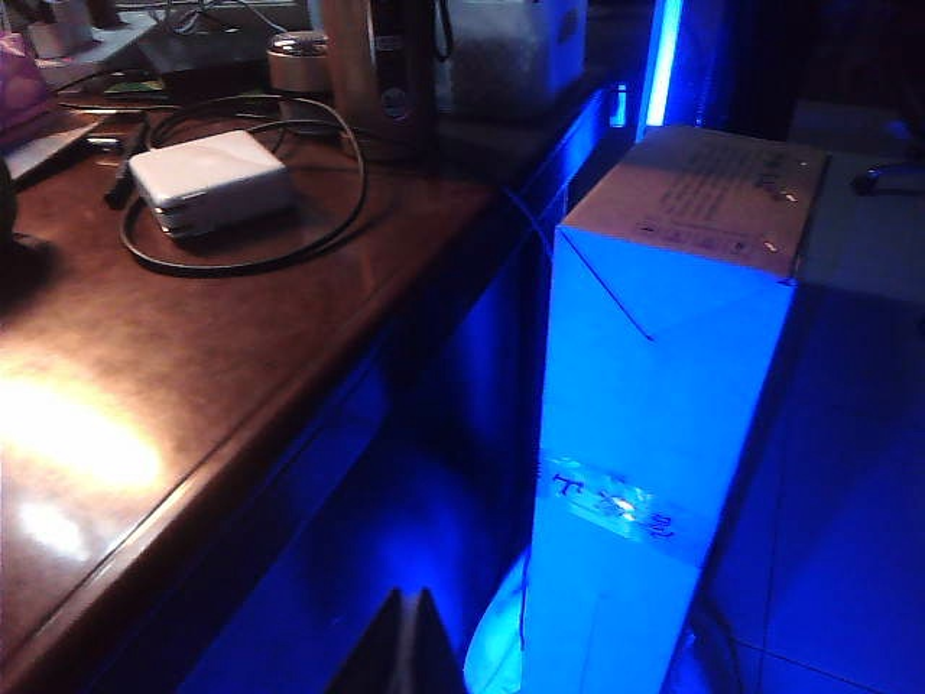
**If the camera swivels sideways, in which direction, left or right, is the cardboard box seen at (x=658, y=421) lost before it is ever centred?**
Left.

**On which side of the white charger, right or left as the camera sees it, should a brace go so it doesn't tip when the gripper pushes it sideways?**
Left.

